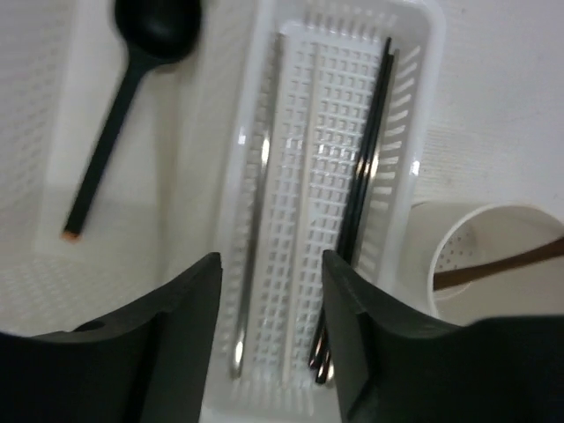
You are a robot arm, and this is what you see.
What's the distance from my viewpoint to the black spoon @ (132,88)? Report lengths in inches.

Around 8 in.

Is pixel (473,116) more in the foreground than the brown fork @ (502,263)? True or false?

False.

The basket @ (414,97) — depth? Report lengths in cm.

About 21 cm.

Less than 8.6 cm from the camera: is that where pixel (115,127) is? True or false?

False.

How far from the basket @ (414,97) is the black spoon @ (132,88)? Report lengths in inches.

approx 6 in

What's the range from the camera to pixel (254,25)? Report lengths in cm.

I'd estimate 20 cm.

